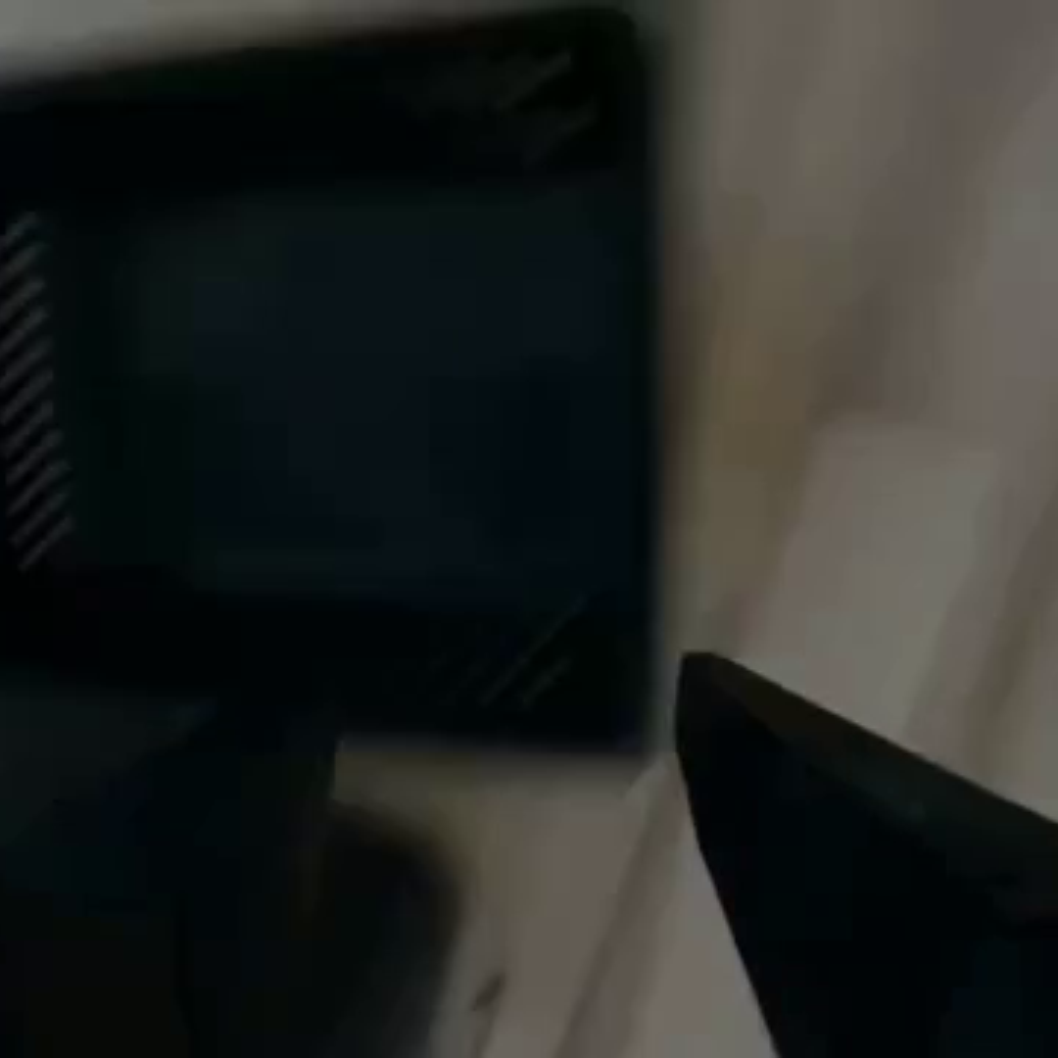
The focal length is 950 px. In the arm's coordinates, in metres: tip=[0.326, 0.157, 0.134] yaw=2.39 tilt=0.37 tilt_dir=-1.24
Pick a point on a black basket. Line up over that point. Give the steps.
Black basket: pixel (254, 383)
Going straight down, the gripper lands at: (675, 501)
Error right in the picture: about -0.109 m
Error up in the picture: about 0.034 m
Picture right, in the arm's axes = (cos(yaw), sin(yaw)) = (cos(2.39), sin(2.39)) = (-0.731, 0.683)
Picture up, in the arm's axes = (-sin(yaw), cos(yaw)) = (-0.683, -0.731)
Move = error right * picture right + error up * picture up = -0.109 * (-0.731, 0.683) + 0.034 * (-0.683, -0.731) = (0.056, -0.099) m
New position = tip + move = (0.326, 0.157) + (0.056, -0.099) = (0.382, 0.058) m
Distance to move = sqrt(0.056^2 + (-0.099)^2) = 0.114 m
Lined up to begin with (within 0.02 m)? 0.114 >= 0.02, so no
